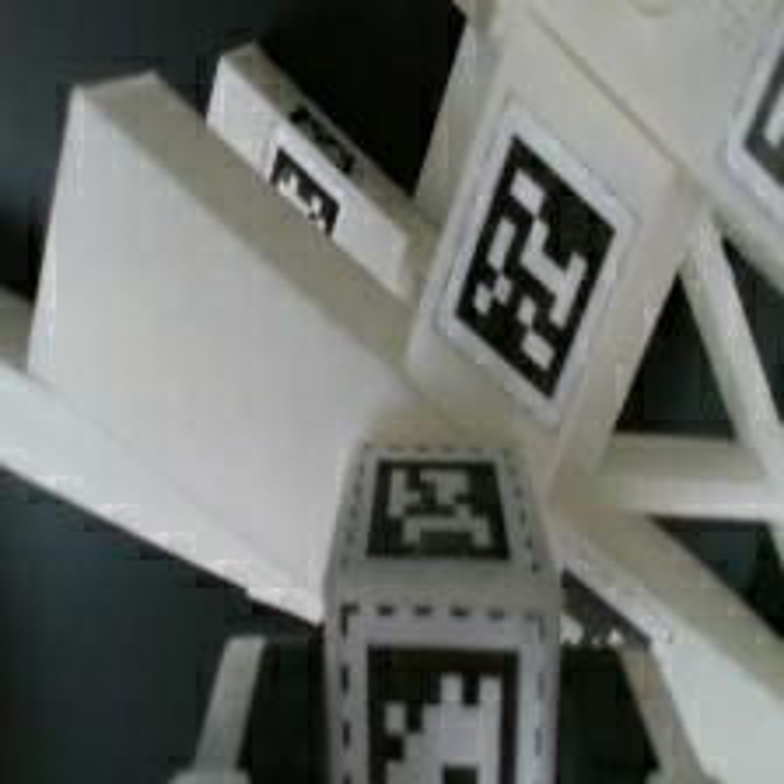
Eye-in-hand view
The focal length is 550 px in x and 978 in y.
Is the black-and-white square tag at <544, 246> small enough across to fit a 4cm opening?

yep

Could you estimate how far the black-and-white square tag at <544, 246> is from the camera, in cm? Digits only.

10

How far away does the small tagged white chair block at <225, 341> sit from the point where this was shot, in cm? Digits only.

10

